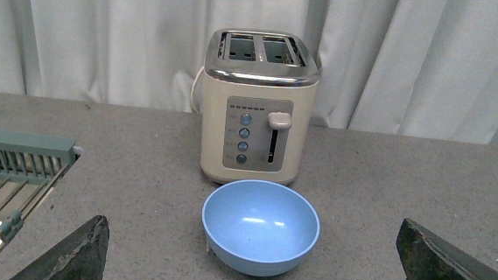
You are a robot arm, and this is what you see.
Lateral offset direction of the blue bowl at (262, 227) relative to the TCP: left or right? Right
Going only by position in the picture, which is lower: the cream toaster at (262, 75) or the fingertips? The fingertips
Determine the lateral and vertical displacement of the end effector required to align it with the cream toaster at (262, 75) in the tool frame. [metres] Right 0.047 metres and down 0.051 metres
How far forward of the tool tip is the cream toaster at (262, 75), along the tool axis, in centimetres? 35.1 centimetres
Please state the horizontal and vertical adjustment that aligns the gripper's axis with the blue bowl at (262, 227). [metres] Right 0.050 metres and down 0.232 metres
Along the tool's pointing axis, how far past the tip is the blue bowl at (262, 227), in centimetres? 28.0 centimetres
